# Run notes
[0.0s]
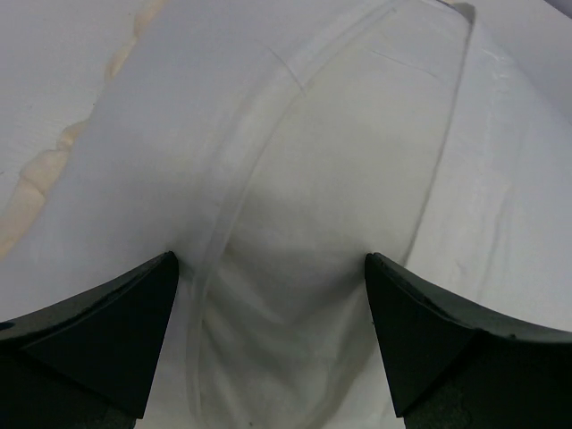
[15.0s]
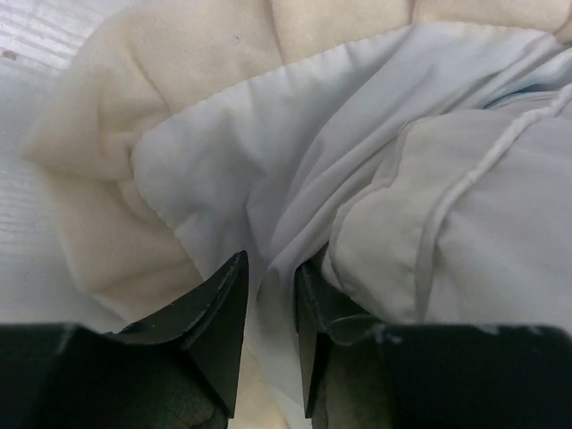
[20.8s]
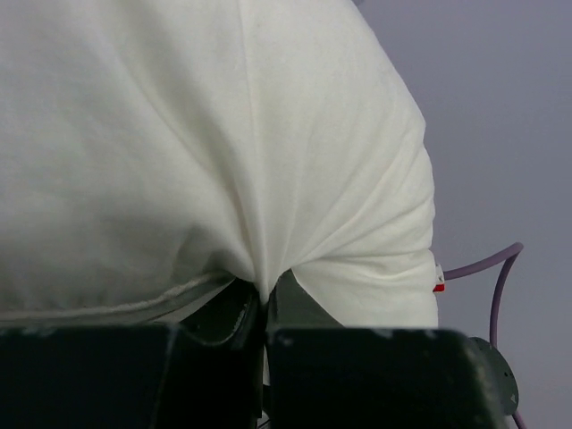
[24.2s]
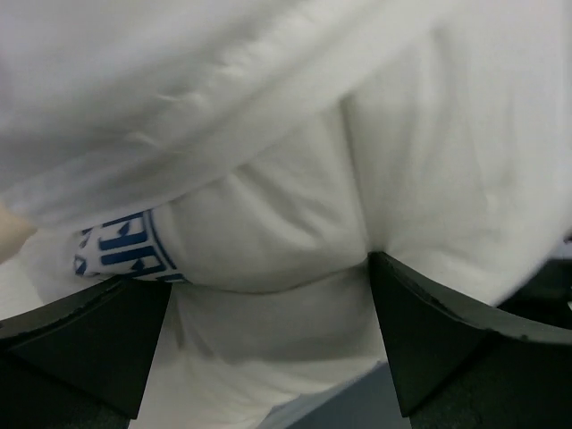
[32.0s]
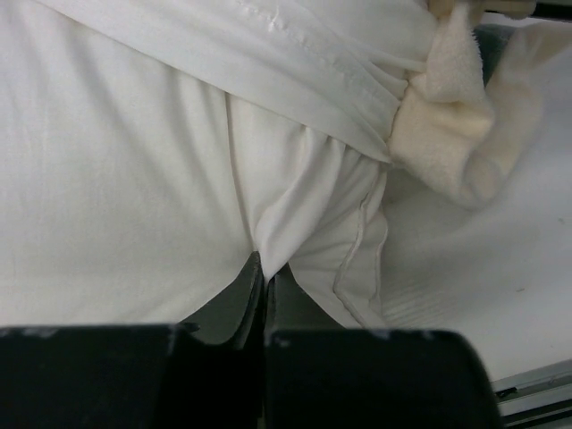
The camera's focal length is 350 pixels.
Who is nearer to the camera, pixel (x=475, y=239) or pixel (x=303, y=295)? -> pixel (x=303, y=295)
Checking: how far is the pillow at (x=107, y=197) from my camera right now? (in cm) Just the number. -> 19.7
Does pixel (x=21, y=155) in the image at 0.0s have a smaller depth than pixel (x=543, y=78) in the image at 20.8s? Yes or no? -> yes
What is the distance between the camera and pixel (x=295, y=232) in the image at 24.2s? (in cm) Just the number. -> 12.7
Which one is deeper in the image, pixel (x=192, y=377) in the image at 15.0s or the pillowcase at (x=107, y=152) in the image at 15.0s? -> pillowcase at (x=107, y=152) in the image at 15.0s
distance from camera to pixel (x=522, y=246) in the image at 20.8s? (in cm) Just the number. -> 54.8
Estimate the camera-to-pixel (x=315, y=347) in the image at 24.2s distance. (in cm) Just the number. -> 15.3
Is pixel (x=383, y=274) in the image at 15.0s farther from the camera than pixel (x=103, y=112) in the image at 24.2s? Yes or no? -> yes
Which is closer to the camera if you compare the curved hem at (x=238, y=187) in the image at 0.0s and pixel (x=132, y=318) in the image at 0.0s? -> pixel (x=132, y=318) in the image at 0.0s
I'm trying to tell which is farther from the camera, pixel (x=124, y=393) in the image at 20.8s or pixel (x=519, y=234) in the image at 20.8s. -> pixel (x=519, y=234) in the image at 20.8s
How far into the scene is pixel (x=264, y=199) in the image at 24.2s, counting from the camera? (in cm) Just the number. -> 12.1
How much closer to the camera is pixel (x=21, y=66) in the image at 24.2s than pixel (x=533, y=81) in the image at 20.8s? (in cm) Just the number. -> 44.5
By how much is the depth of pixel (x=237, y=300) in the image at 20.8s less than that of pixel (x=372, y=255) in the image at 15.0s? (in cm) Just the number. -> 3.2
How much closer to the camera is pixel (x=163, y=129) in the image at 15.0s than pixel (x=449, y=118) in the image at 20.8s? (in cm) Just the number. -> 49.4
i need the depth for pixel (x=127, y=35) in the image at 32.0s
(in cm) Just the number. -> 18.1
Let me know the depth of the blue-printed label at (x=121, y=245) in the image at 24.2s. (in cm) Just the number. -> 11.5
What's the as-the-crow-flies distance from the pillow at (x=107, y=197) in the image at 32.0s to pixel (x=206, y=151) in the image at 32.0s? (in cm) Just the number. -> 6.3
